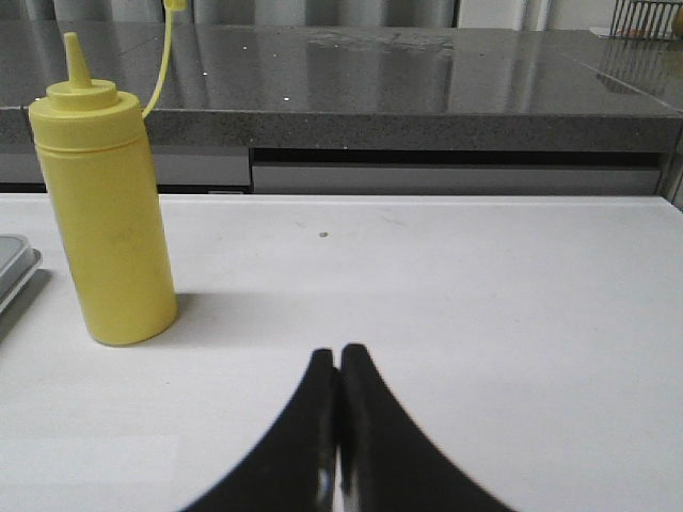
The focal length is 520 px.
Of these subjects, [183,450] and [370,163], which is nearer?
[183,450]

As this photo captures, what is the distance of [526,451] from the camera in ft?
0.97

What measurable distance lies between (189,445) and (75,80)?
0.21 m

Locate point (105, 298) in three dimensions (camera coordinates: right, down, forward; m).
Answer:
(-0.145, 0.034, 0.329)

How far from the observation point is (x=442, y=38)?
0.96m

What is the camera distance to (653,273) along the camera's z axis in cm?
45.9

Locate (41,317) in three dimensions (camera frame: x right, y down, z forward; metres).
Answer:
(-0.221, 0.055, 0.394)

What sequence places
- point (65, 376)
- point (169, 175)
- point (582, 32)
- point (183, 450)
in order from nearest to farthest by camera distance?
point (183, 450) < point (65, 376) < point (169, 175) < point (582, 32)

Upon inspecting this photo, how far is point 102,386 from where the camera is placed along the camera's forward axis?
13.14 inches

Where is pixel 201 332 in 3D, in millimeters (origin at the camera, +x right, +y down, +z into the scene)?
(-99, 64, 380)

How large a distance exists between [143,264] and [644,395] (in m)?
0.32

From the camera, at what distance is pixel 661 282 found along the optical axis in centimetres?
44.7

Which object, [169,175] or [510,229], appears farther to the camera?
[169,175]

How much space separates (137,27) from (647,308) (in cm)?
98.0

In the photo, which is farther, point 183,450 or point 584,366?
point 584,366

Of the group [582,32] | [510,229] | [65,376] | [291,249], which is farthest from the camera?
[582,32]

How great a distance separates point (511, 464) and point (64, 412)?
26.0 cm

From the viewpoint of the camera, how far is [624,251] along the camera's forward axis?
0.49 m

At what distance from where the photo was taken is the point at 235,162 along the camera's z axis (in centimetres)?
58.2

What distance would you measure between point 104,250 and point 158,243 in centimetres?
3.3

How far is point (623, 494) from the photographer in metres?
0.27

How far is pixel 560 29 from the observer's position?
109.4 centimetres
